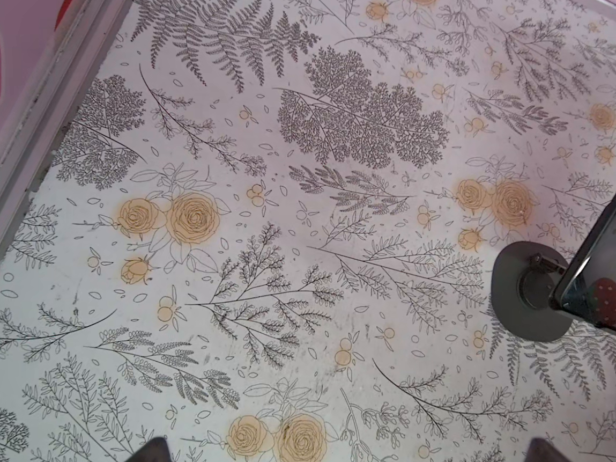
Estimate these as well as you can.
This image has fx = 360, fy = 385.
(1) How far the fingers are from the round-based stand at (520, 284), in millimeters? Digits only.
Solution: 261
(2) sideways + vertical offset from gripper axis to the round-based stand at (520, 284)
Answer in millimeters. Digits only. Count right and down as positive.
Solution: 146, 79
